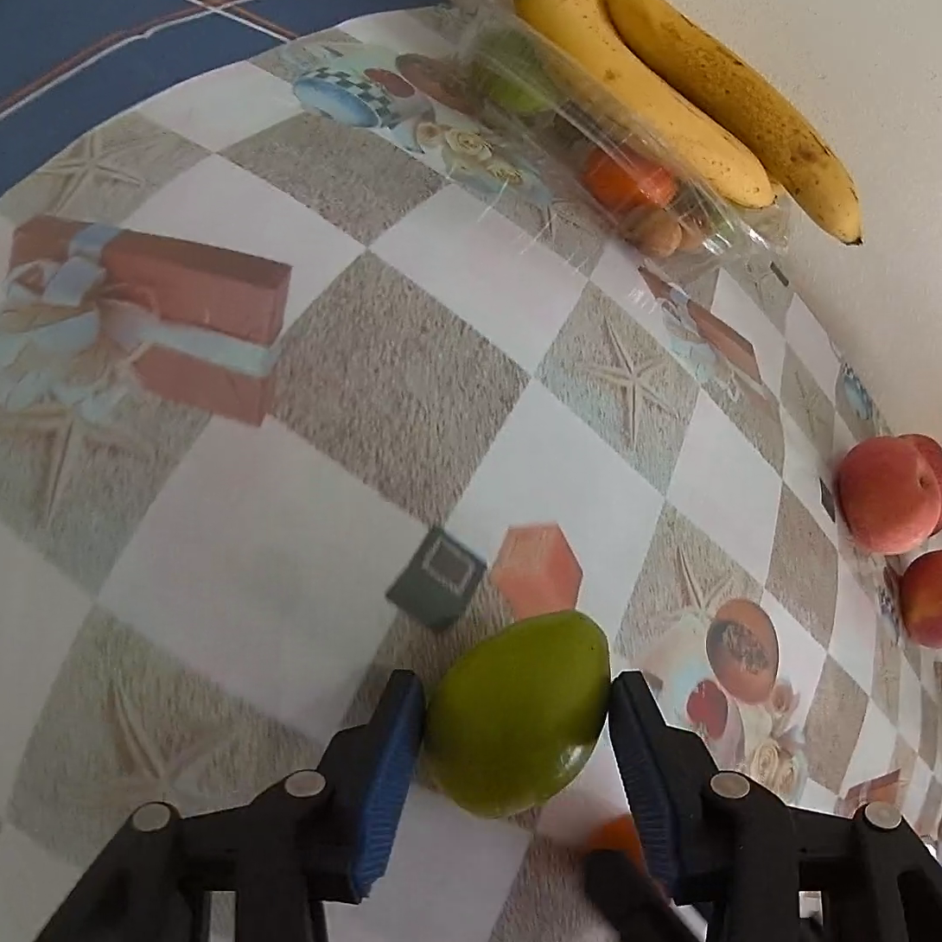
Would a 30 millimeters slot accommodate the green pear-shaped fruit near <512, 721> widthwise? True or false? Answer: False
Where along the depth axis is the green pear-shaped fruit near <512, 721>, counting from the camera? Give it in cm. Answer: 9.8 centimeters
